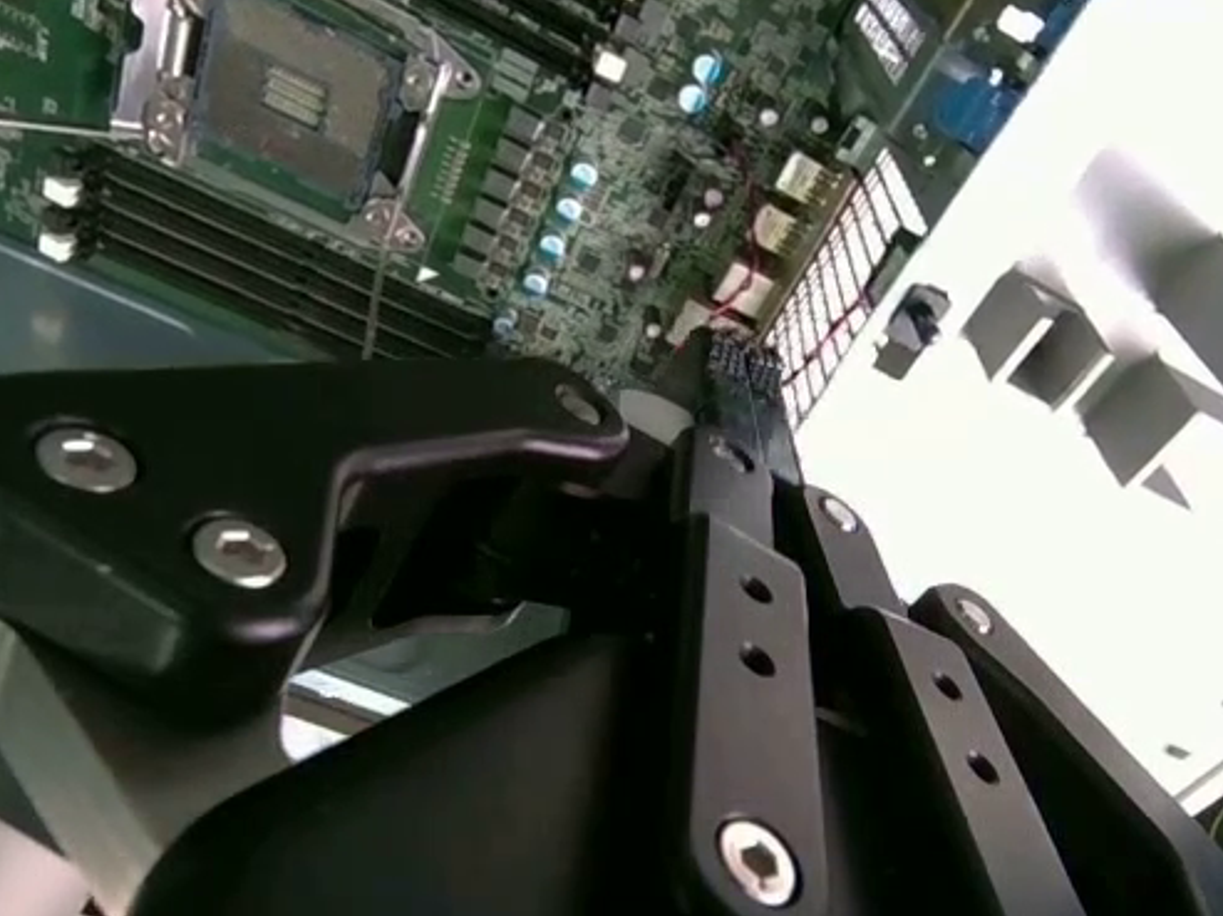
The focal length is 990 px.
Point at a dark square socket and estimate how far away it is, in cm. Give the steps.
Position in the image: (298, 95)
Edges: (204, 57), (382, 132)
Size in the image = √((382 - 204)² + (132 - 57)²) = 193 px
Real size ≈ 5.7 cm
Distance from the camera = focal length · real size / size in the image = 990 · 5.7 / 193 = 29.2 cm
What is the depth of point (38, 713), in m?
0.073
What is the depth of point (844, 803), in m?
0.092
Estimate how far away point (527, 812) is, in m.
0.073
